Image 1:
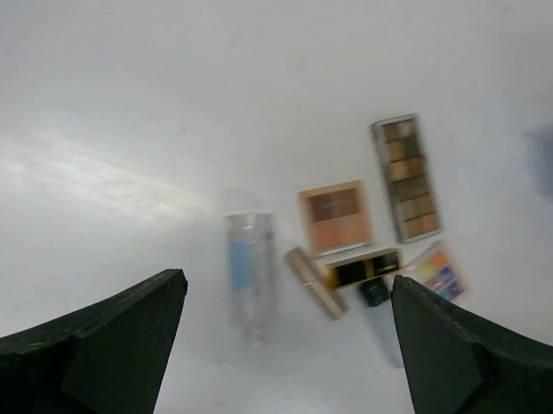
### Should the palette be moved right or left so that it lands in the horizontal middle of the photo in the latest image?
Left.

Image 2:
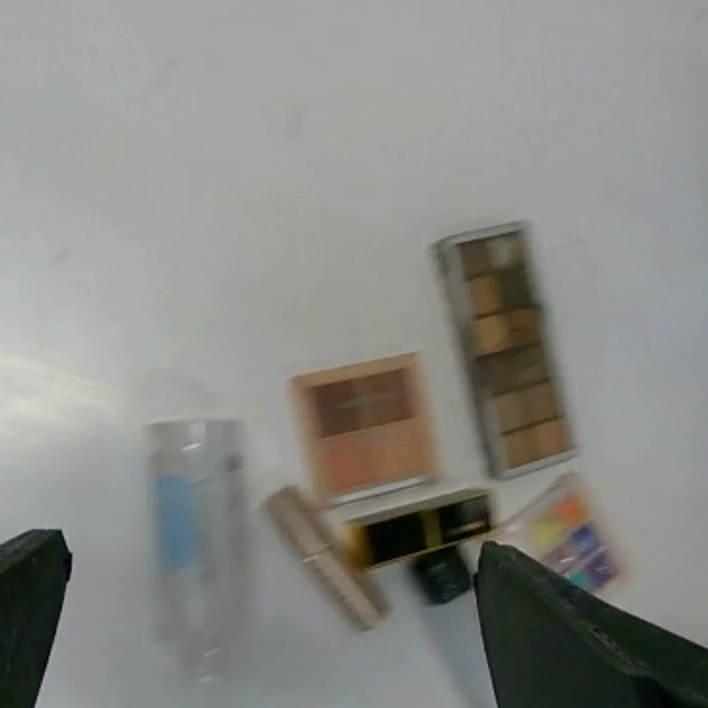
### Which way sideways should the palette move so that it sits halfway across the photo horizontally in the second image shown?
Left.

